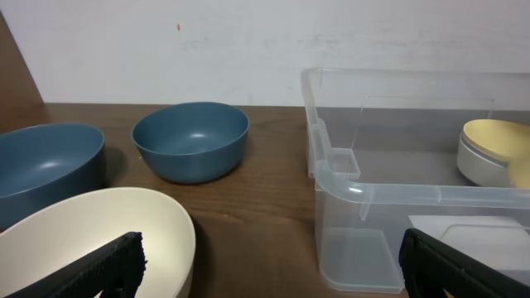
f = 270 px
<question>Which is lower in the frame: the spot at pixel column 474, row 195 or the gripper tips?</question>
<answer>the gripper tips</answer>
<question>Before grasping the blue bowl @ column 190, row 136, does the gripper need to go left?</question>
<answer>yes</answer>
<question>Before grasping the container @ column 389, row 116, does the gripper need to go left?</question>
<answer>no</answer>
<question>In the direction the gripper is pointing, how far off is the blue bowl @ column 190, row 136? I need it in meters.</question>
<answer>0.360</answer>
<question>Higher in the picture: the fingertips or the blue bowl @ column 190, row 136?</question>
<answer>the blue bowl @ column 190, row 136</answer>
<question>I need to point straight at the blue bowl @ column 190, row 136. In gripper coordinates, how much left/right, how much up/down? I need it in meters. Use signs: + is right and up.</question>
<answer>[-0.133, -0.113]</answer>
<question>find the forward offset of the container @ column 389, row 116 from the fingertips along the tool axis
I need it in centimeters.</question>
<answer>31.8</answer>
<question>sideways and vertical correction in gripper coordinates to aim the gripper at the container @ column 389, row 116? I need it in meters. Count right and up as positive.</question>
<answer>[0.187, -0.062]</answer>
